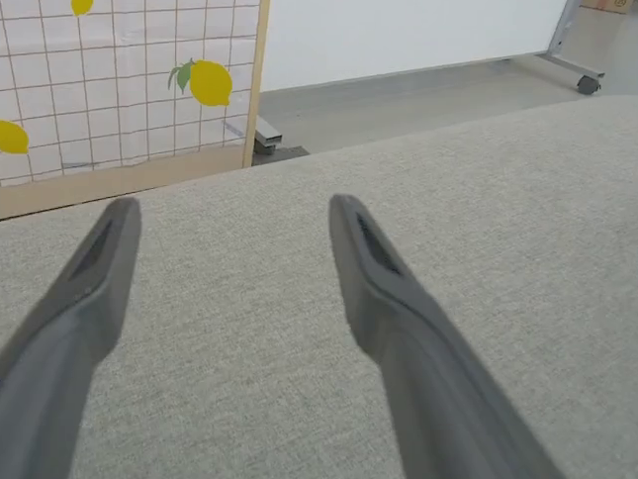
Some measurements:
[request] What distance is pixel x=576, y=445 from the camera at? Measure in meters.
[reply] 0.214
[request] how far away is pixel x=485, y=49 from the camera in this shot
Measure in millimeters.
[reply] 1384
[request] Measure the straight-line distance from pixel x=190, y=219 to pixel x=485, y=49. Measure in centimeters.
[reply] 132.5
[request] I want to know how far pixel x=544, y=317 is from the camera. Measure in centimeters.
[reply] 26.5
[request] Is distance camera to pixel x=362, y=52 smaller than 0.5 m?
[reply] no
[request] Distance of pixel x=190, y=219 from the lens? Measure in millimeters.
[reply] 277
